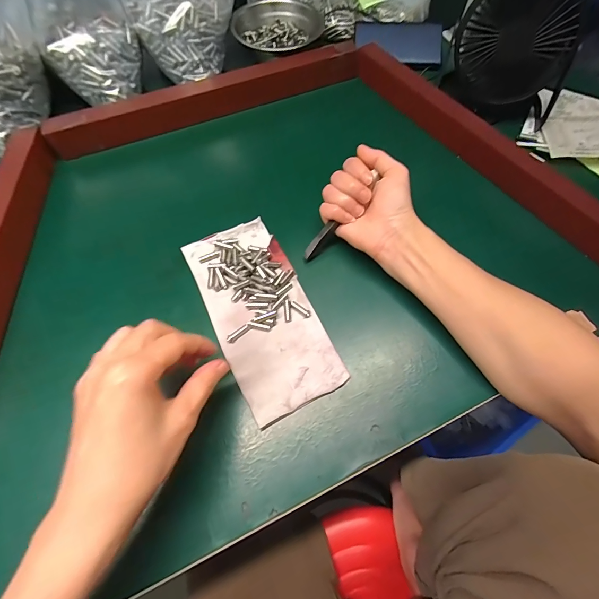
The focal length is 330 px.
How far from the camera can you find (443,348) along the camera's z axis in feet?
0.95

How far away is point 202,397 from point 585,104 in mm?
572

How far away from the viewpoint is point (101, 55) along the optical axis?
1.262ft

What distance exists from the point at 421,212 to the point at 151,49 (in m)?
0.41

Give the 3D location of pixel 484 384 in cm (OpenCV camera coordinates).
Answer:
(15.7, 7.3, 27.1)

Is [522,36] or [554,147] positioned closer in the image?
[522,36]

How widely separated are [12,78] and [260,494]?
49.4 centimetres

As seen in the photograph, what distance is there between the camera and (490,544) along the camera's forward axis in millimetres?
195

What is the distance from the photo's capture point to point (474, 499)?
0.798ft

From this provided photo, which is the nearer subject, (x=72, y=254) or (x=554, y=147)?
(x=554, y=147)

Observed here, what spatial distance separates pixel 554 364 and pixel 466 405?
0.07 meters

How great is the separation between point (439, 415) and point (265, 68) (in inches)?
18.46

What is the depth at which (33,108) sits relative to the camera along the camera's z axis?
402mm

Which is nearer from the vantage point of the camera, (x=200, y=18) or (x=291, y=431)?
(x=291, y=431)

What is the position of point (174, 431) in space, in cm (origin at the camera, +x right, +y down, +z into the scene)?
(-7.1, 7.5, 19.6)

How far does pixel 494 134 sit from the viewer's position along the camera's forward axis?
347 millimetres

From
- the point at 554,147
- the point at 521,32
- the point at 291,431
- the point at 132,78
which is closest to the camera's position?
the point at 291,431

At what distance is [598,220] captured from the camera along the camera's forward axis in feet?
0.96

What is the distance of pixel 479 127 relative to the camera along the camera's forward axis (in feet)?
1.16

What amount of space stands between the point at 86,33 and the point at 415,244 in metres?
0.43

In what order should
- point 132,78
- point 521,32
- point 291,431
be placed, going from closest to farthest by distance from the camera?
point 291,431 → point 521,32 → point 132,78

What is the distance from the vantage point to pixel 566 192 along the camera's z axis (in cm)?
30.7

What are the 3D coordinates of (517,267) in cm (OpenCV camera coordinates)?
(26.9, -4.0, 38.5)
